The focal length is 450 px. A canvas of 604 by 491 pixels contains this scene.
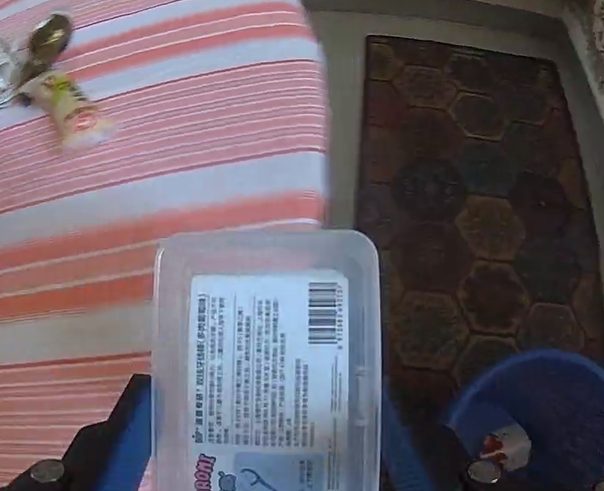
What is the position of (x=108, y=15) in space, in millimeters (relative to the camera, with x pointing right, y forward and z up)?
(-163, 327, 201)

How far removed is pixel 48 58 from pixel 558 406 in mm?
641

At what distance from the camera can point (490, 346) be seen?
2.088 feet

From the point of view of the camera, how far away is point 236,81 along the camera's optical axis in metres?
0.28

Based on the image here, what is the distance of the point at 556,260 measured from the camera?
0.68 metres

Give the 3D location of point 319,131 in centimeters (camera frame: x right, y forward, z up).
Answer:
(1.1, 26.5, 6.8)

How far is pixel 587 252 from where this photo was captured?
686 millimetres

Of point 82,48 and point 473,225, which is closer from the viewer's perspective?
point 82,48

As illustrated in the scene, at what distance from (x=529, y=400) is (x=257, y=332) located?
520mm

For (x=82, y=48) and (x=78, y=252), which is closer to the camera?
(x=78, y=252)

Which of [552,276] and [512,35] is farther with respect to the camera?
[512,35]

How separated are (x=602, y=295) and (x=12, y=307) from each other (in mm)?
820

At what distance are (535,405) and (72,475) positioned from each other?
58.5 centimetres

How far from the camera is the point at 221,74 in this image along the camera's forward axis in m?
0.29

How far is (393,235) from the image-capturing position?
0.72 m

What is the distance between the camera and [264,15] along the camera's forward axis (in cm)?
31.1

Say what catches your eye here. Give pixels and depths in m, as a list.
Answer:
- blue basket (566, 416): 0.463 m

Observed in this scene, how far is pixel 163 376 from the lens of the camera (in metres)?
0.13
